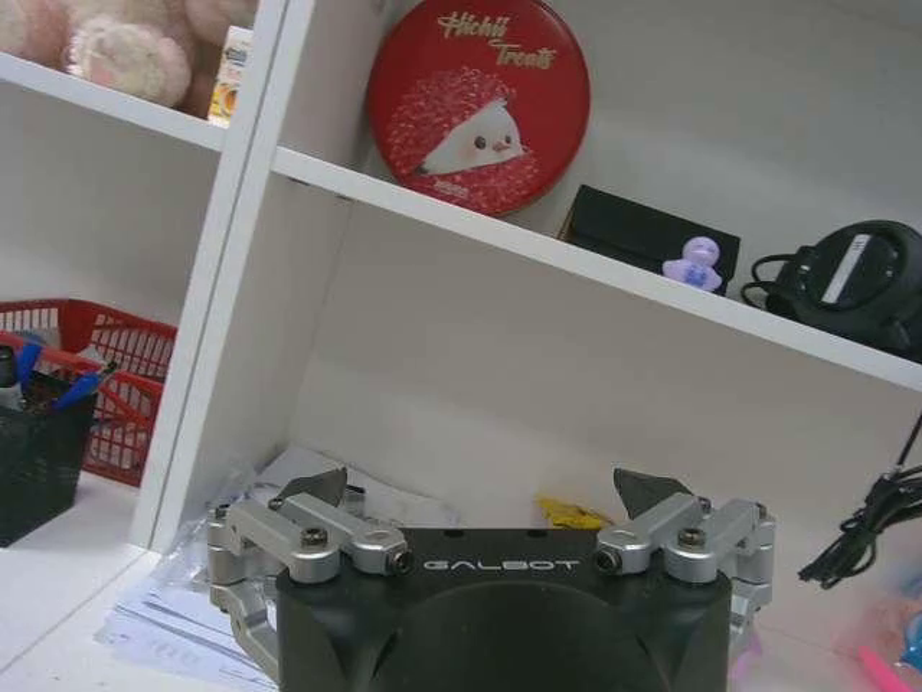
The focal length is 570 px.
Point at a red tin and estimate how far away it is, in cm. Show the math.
Pixel: (479, 105)
Opposite edges: (366, 108), (589, 108)
Span in the image = 589 - 366 = 223 px
True span ≈ 21.7 cm
Distance from the camera = focal length · true span / span in the image = 570 · 21.7 / 223 = 55.5 cm
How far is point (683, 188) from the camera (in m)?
0.615
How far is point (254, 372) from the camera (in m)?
0.520
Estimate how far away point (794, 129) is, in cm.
59.6
